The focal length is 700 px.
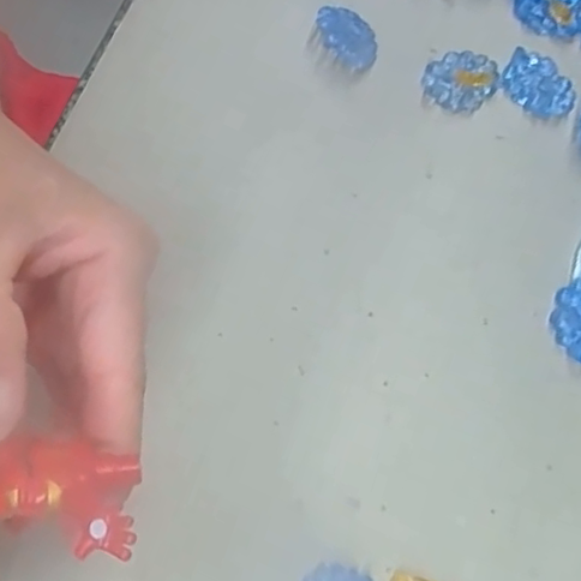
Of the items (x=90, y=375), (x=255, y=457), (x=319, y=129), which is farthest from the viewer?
(x=319, y=129)

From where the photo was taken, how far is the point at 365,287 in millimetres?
320

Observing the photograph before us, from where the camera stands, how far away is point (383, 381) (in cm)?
31.3

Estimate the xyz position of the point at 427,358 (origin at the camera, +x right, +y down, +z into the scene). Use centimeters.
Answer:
(5.6, 2.6, 32.1)

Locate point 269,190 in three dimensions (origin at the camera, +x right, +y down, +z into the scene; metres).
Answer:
(-0.011, -0.048, 0.325)

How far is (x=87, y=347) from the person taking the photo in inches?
7.19

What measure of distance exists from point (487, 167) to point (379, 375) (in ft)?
0.382

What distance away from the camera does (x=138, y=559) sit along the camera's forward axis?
0.277m

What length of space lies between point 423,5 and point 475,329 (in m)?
0.167

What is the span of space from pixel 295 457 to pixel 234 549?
0.041 m

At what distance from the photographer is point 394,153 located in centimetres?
33.9

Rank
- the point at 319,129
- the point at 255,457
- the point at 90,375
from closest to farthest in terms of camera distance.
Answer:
the point at 90,375 → the point at 255,457 → the point at 319,129

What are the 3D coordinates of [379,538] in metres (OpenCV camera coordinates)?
(0.031, 0.091, 0.299)

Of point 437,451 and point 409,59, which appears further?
point 409,59

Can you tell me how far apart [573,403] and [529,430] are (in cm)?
2.3

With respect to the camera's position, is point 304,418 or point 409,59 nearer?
point 304,418

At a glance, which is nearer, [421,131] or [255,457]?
[255,457]

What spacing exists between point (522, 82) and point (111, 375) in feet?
0.883

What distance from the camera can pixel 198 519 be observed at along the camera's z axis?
0.940 feet

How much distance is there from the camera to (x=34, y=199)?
0.597 feet

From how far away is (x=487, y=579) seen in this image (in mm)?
305

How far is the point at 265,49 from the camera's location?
345 millimetres

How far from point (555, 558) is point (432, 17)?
0.246 meters
